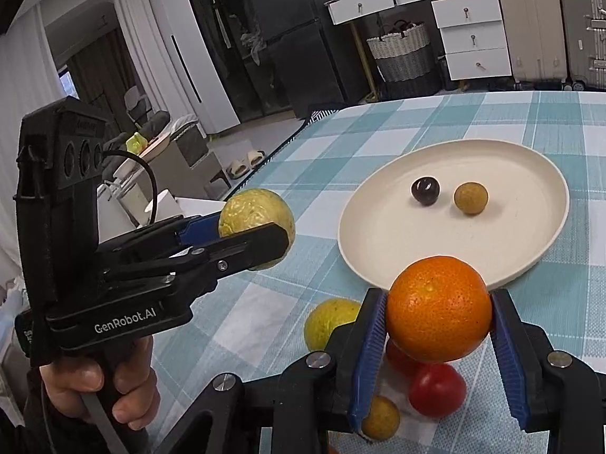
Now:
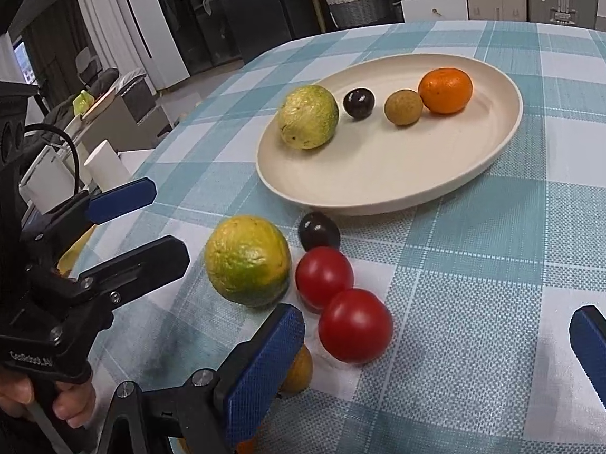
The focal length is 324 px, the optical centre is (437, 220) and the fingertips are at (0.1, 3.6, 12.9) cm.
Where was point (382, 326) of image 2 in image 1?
[457, 389]
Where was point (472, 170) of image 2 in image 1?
[531, 262]
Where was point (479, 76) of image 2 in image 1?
[531, 164]
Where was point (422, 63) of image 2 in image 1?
[479, 149]
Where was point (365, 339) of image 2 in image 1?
[443, 399]
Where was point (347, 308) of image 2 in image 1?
[434, 377]
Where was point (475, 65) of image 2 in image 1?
[528, 154]
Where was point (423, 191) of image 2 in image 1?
[491, 281]
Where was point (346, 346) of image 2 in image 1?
[428, 405]
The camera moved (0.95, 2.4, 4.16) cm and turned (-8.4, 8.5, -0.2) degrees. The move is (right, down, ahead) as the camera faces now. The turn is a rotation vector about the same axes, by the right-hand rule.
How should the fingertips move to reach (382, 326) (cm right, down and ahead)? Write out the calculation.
Match in image 1: (457, 389)
Lens distortion: too large to triangulate
Estimated depth ~ 12.2 cm
Right of the camera ~ -2.2 cm
Down from the camera ~ 4.2 cm
From the fingertips = (right, down, depth) - fingertips = (-2.2, 4.2, 12.2) - (0.1, 3.6, 12.9) = (-2.3, 0.6, -0.7) cm
Between the fingers? maybe
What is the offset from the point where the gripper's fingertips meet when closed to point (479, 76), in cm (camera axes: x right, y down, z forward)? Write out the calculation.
Match in image 1: (531, 164)
Lens distortion: too large to triangulate
Estimated depth ~ 24.9 cm
Right of the camera ~ 3.5 cm
Down from the camera ~ -12.0 cm
From the fingertips = (right, down, depth) - fingertips = (3.5, -12.0, 24.9) - (0.1, 3.6, 12.9) = (3.4, -15.6, 12.0) cm
Between the fingers? no
